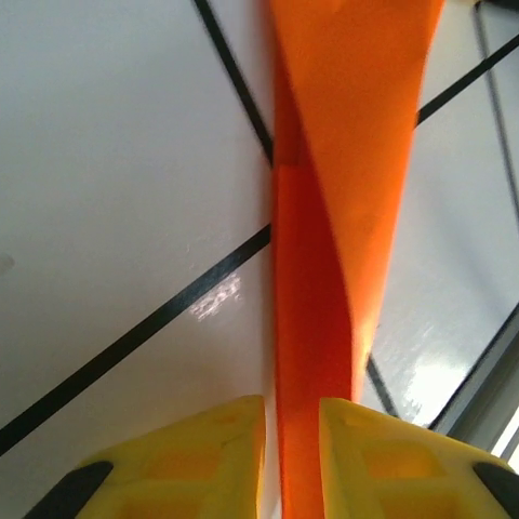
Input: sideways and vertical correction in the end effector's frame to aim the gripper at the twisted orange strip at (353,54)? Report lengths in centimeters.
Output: right: 1.5 centimeters, up: 7.1 centimeters
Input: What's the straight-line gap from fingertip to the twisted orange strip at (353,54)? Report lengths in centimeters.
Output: 8.9 centimeters
